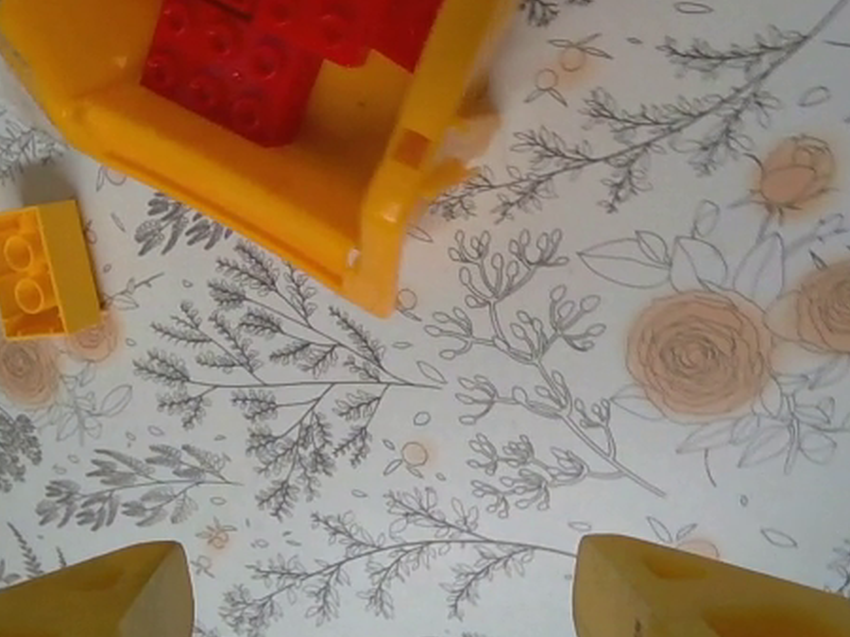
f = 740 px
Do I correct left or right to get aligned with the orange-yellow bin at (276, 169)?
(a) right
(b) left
b
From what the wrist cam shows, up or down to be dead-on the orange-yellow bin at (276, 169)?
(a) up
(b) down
a
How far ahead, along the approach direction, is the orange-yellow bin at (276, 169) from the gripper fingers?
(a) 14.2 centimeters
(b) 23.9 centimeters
a
